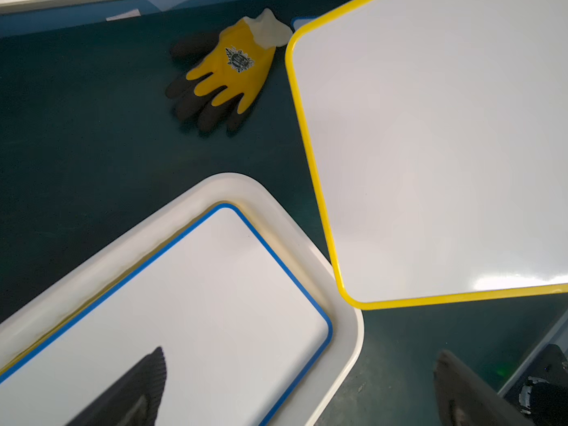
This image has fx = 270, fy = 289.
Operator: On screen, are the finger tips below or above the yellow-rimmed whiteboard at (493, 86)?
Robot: Below.
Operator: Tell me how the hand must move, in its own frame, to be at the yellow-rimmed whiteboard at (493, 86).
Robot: Right: 0.117 m / up: 0.068 m / forward: 0.110 m.
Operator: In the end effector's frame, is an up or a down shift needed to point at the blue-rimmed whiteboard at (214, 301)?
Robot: Down.
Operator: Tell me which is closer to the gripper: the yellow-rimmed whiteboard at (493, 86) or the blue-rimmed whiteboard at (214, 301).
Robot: The yellow-rimmed whiteboard.
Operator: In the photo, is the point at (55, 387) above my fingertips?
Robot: No.
